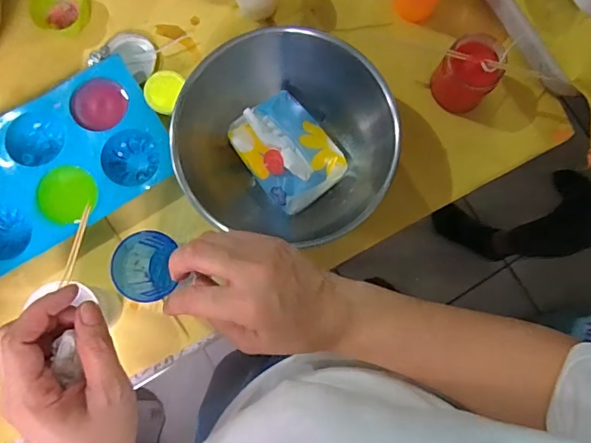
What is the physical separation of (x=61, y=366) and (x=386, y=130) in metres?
0.359

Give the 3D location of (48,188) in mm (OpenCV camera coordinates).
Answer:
(-281, -39, 546)

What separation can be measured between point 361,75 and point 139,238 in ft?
0.957

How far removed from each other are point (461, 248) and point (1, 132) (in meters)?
1.057

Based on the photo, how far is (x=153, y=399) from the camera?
1.204 metres

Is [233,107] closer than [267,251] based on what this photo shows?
No

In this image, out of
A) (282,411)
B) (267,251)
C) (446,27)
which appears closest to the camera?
(282,411)

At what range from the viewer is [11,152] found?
558 mm

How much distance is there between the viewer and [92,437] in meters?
0.303

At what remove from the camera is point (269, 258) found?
1.039 feet

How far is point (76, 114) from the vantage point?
1.832 ft

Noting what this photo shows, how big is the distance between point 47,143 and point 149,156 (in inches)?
4.87

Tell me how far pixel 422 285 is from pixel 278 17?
37.04 inches

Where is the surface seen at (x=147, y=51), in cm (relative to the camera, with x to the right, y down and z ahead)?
(-18.2, -21.0, 57.9)

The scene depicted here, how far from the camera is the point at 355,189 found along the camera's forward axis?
0.538m

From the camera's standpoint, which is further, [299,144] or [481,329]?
[299,144]

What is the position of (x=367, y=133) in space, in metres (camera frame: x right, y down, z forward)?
(0.083, -0.101, 0.526)

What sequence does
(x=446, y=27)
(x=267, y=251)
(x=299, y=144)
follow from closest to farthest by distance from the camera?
(x=267, y=251) < (x=299, y=144) < (x=446, y=27)

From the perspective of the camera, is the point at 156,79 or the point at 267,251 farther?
the point at 156,79

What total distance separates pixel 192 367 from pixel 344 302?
0.997 m

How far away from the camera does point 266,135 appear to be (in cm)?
52.1

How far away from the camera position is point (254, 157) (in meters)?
0.539

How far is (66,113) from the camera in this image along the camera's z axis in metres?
0.561
